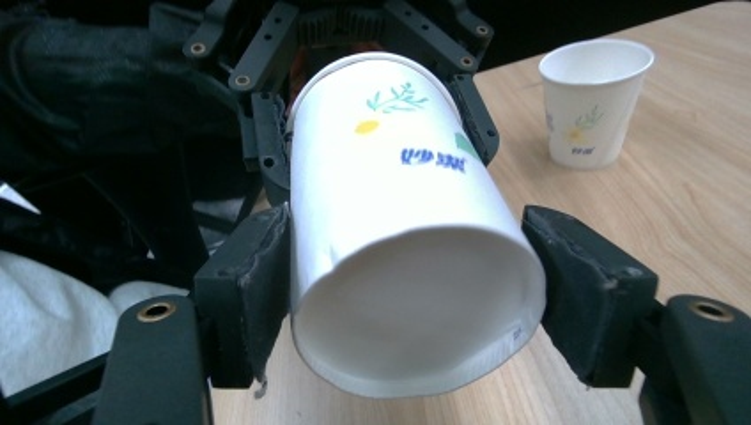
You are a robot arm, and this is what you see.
From one end to the other, the paper cup at (418, 275) is roughly 9.7 centimeters.
For the paper cup at (418, 275), the width is 4.9 centimeters.
